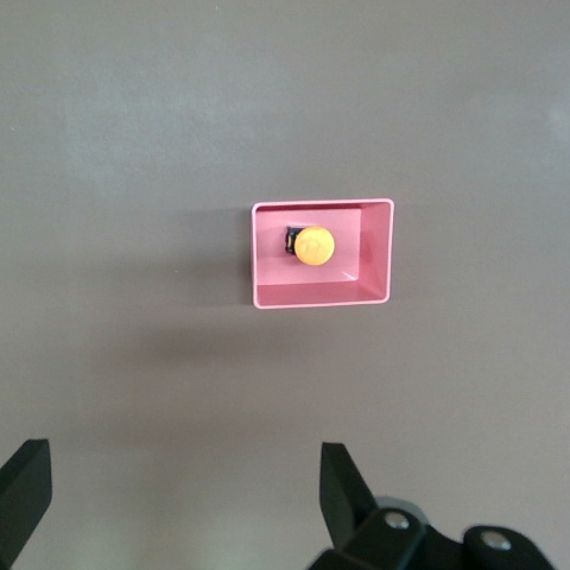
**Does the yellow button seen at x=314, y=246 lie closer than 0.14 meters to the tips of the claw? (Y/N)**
N

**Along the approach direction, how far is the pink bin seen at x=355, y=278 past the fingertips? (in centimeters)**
38.7 centimeters

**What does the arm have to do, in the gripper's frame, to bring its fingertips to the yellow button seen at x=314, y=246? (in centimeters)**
10.6 centimeters to the right, then 6.6 centimeters up, then 29.8 centimeters forward

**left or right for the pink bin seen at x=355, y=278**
right

